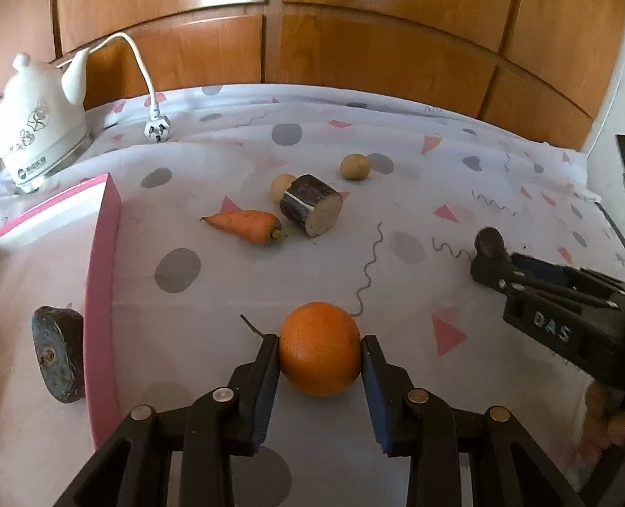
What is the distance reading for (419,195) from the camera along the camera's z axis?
240 mm

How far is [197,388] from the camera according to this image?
4.30 inches

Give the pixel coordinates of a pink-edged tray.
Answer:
(104, 270)

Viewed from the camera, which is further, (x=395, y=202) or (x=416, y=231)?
(x=395, y=202)

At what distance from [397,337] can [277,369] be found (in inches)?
2.75

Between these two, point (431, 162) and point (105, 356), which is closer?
point (105, 356)

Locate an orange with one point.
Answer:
[320, 353]

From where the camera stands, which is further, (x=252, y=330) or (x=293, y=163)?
(x=293, y=163)

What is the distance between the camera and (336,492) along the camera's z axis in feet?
0.274

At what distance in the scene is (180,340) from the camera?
4.87 inches

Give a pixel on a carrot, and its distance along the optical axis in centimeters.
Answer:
(249, 225), 16.7 centimeters

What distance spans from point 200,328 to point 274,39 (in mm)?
389

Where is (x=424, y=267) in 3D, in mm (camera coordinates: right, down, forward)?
(76, 9, 180)

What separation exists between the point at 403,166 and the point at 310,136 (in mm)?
101

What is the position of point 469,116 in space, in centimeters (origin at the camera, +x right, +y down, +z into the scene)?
(28.3, -25.4, 40.2)

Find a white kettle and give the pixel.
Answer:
(36,131)

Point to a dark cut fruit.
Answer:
(59, 353)

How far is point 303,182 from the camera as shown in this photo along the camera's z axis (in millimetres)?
173

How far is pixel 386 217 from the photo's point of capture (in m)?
0.212

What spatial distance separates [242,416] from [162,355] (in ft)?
0.237

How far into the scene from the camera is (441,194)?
0.811ft

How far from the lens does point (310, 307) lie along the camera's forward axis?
115 millimetres

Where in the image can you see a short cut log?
(312,205)
